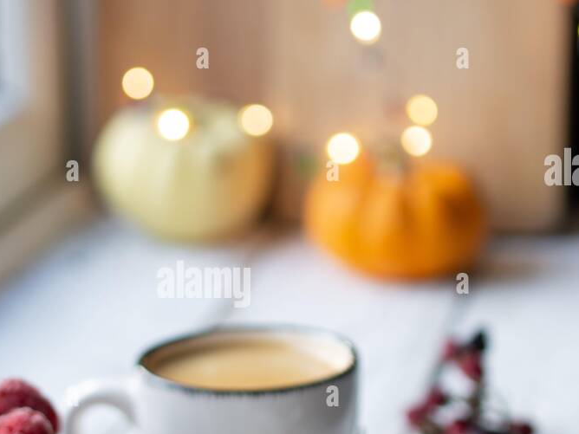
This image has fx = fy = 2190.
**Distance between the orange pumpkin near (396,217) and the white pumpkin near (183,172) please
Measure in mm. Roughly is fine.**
122

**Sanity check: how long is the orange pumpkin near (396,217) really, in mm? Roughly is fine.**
93

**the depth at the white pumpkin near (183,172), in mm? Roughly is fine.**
1153

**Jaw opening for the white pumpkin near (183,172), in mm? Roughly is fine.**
95

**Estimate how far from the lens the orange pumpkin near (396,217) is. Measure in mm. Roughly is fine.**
1103

